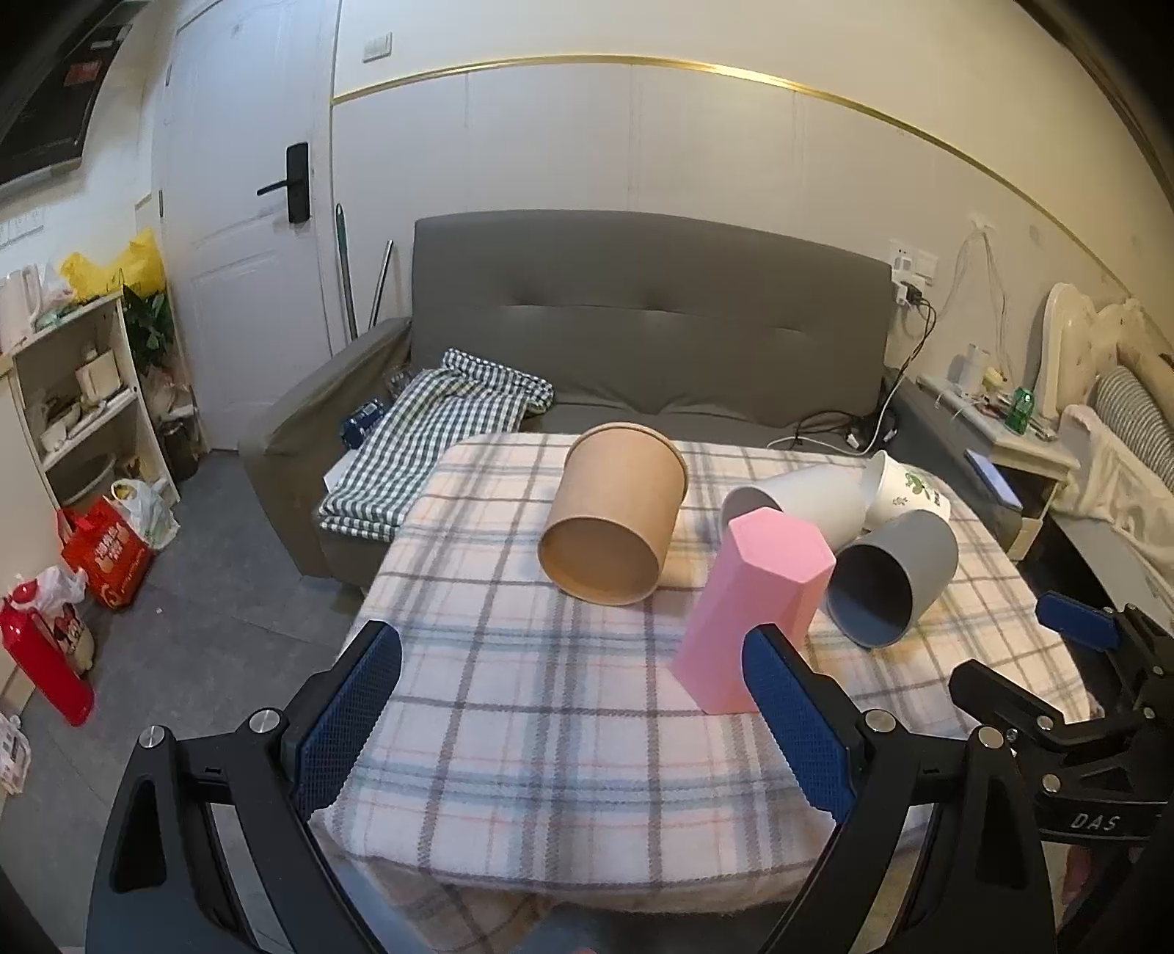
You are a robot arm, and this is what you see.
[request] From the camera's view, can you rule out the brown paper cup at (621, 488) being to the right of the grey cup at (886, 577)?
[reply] yes
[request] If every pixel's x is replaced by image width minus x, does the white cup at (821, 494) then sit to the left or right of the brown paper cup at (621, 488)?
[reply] left
